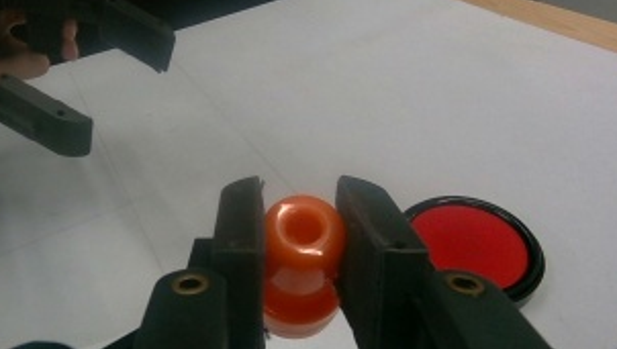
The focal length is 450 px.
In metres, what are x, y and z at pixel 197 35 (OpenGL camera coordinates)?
(-0.119, 0.147, -0.466)

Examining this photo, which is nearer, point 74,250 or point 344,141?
point 74,250

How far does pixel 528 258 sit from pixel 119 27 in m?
0.228

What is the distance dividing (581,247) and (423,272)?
0.663 feet

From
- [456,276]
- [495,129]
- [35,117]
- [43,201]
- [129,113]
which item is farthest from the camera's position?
[129,113]

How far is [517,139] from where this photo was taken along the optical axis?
1.007ft

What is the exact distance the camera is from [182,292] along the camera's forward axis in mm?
65

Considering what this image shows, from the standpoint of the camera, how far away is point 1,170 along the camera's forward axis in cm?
30.6

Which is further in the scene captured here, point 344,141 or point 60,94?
point 60,94

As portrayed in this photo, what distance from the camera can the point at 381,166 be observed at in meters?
0.293

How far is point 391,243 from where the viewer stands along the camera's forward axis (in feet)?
0.245

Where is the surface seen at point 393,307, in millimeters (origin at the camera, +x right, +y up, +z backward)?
(14, -22, -74)

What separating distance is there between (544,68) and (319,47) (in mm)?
188

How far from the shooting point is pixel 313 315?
9.4 cm

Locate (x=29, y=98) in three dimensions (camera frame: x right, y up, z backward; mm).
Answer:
(-107, 29, -161)

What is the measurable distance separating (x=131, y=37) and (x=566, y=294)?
24.4cm

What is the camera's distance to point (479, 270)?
213mm

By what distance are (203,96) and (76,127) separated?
213 mm

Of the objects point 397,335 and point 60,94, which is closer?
point 397,335

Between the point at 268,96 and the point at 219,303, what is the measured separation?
0.314 metres

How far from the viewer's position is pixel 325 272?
0.294 ft

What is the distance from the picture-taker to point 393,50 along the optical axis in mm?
415

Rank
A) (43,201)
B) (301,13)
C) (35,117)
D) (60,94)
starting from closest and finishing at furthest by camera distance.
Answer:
(35,117), (43,201), (60,94), (301,13)
